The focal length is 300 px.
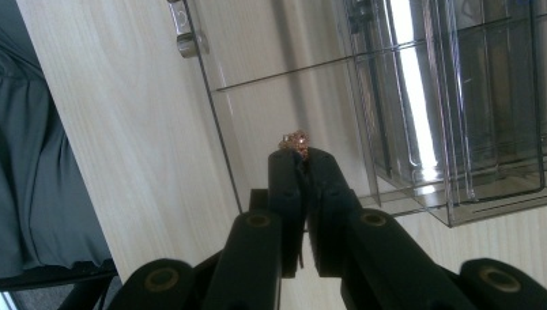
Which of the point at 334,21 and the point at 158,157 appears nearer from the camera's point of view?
the point at 334,21

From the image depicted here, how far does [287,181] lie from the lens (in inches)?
3.36

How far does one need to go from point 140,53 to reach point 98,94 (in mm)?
44

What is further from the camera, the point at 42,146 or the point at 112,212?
the point at 42,146

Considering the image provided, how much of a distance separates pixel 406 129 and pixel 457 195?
104 millimetres

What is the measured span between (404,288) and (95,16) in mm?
243

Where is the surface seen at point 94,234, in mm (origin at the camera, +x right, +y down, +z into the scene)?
(-176, 78, 288)

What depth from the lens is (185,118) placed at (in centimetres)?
22.1

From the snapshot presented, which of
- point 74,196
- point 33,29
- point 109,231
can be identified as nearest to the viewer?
point 33,29

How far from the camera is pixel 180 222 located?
0.789 feet

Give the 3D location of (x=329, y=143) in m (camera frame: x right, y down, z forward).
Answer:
(0.043, -0.009, 0.227)

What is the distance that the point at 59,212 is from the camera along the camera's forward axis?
28.2 centimetres

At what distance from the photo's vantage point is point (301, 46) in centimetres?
21.0

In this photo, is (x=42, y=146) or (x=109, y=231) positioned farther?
(x=42, y=146)

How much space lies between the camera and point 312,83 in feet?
0.709

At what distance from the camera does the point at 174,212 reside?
23.8cm

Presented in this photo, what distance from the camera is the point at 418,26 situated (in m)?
0.204

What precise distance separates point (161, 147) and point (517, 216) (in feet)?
0.961

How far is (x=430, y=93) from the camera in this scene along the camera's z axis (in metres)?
0.216

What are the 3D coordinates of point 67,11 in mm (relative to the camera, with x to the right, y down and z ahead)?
(-143, -100, 202)

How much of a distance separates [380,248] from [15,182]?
1.145 ft

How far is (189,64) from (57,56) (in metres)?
0.095

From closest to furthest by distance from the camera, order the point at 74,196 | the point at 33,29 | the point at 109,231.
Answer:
the point at 33,29 < the point at 109,231 < the point at 74,196
